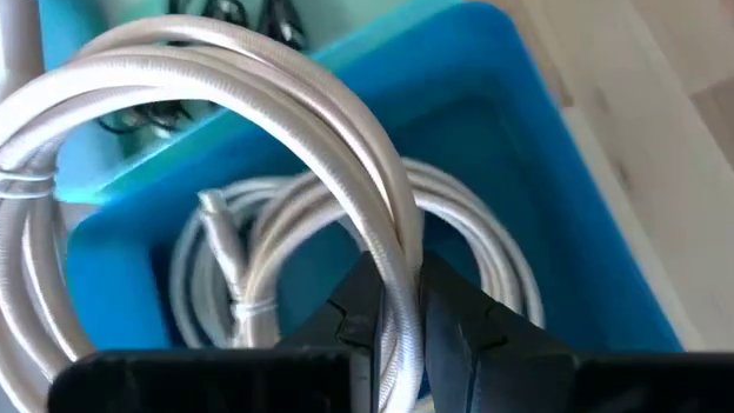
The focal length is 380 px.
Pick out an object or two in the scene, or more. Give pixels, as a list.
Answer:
- white cable coil [287,135]

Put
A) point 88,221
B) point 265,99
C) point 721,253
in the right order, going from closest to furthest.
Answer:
point 265,99, point 721,253, point 88,221

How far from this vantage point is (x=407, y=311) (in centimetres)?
8.8

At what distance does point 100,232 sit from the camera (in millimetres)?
226

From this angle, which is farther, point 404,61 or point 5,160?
point 404,61

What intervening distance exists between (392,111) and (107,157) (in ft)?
0.628

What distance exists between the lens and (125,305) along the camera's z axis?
22.5cm

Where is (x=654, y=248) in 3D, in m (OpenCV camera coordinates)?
(0.135, 0.020, 0.176)

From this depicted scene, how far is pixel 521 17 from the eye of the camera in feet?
0.670

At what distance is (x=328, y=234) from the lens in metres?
0.226

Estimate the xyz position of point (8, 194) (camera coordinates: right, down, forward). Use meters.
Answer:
(-0.102, -0.003, 0.109)

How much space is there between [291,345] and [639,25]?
223 millimetres

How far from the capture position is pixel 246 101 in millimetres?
89

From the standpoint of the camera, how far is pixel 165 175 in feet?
0.685

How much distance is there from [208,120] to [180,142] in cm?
2.1

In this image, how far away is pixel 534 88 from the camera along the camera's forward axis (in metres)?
0.151

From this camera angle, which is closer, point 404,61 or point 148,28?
point 148,28

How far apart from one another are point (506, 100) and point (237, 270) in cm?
16.3
